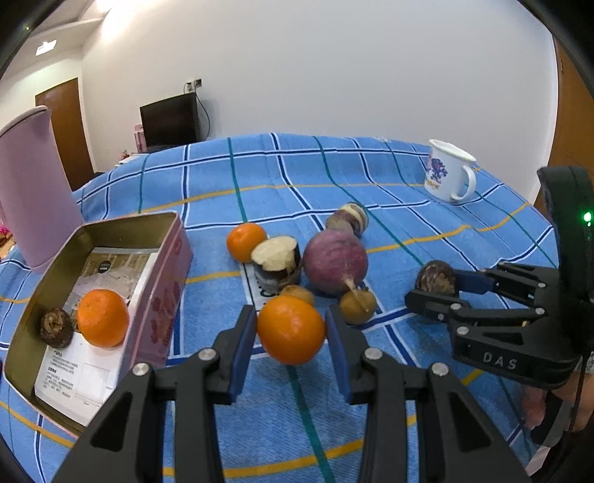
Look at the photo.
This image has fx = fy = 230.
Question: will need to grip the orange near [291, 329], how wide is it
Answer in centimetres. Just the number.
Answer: 3.7

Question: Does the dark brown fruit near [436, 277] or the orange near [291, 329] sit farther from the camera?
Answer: dark brown fruit

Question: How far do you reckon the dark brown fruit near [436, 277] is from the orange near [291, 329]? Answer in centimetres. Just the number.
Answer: 12.0

